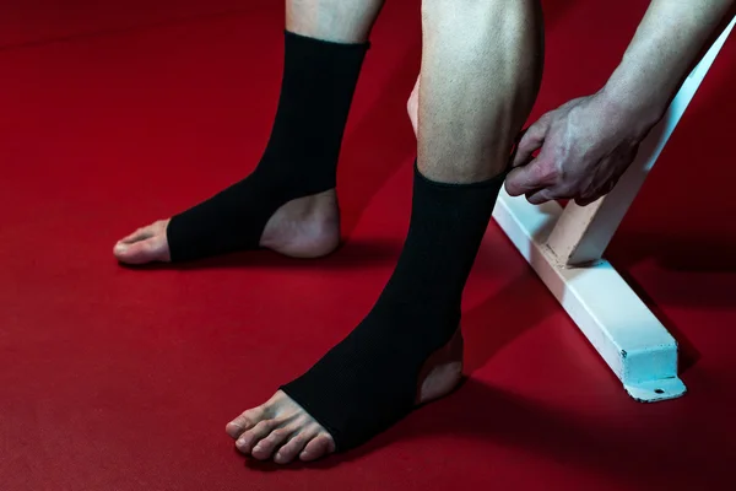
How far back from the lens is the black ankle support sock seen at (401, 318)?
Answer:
141.5 cm.
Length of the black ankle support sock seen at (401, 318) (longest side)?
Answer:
29.0 cm.
